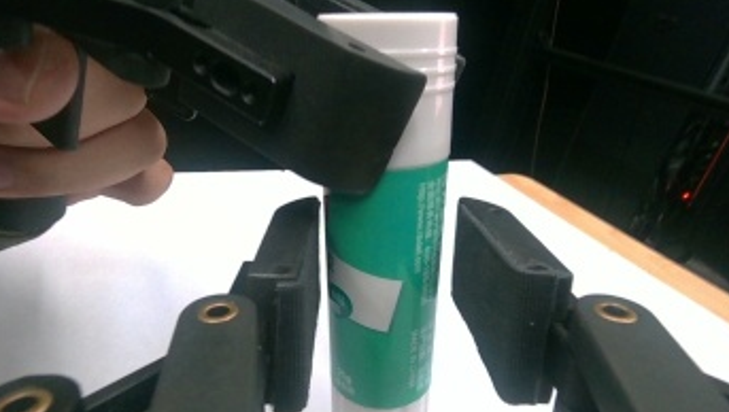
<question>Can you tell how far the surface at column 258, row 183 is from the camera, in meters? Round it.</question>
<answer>The depth is 0.41 m.</answer>
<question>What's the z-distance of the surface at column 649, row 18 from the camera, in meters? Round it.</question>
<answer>It's roughly 1.23 m from the lens.</answer>
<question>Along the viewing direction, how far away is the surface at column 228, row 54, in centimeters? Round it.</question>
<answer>I'd say 7 cm.</answer>
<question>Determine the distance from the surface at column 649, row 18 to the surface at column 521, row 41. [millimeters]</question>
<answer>Approximately 312 mm.</answer>
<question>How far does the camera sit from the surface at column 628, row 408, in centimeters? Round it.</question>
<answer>Somewhere near 5 cm.</answer>
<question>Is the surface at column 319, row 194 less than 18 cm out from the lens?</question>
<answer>No</answer>
